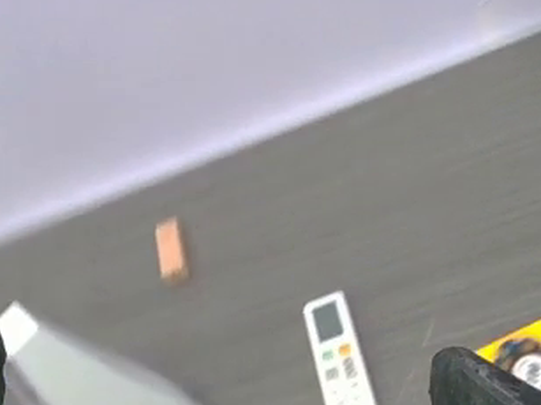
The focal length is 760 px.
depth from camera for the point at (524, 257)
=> 604 mm
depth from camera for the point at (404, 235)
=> 669 mm
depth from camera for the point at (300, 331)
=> 640 mm
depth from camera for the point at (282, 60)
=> 832 mm
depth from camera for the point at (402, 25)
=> 812 mm
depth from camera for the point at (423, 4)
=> 798 mm
